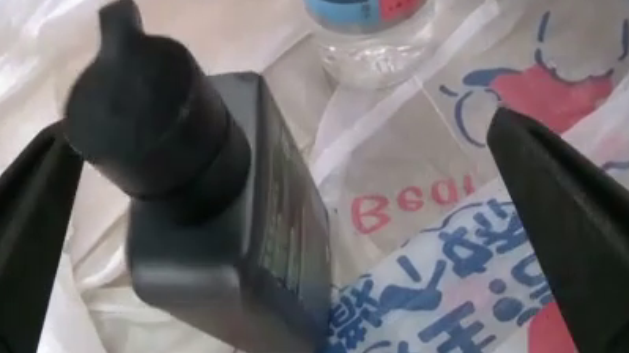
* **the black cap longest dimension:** 4.3 cm
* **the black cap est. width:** 2.9 cm
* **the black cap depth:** 10.0 cm
